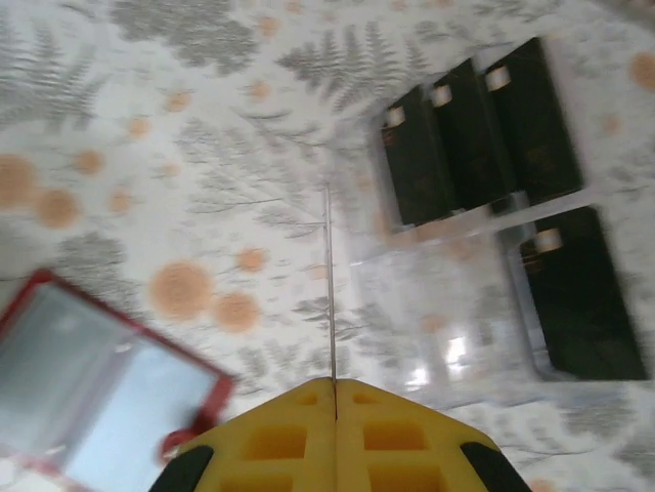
Q1. Okay, and how long is the black credit card near (587, 327) in inches? Leave out the unit.
A1. 3.3

Q2. At what distance from the camera does the black credit card near (587, 327) appear in inches? Leave out the unit.
A2. 7.9

